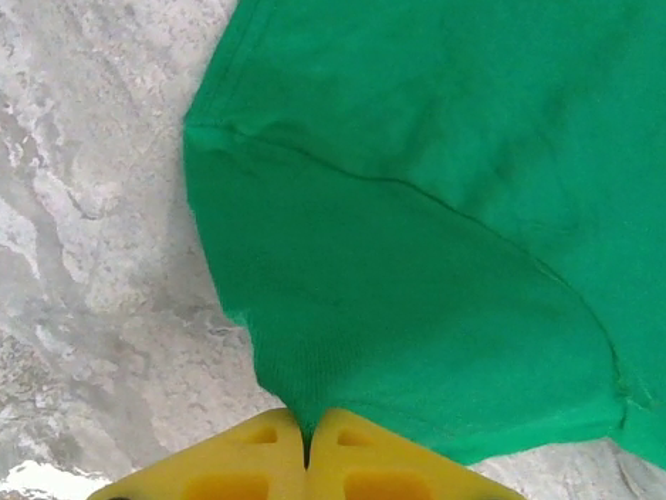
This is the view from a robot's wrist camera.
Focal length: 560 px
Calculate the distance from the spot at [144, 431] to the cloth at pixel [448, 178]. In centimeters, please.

15.4

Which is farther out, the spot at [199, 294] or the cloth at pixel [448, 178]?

cloth at pixel [448, 178]

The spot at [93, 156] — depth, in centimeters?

18.5

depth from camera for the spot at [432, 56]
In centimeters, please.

23.3

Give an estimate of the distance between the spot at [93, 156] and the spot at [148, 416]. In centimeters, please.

9.3

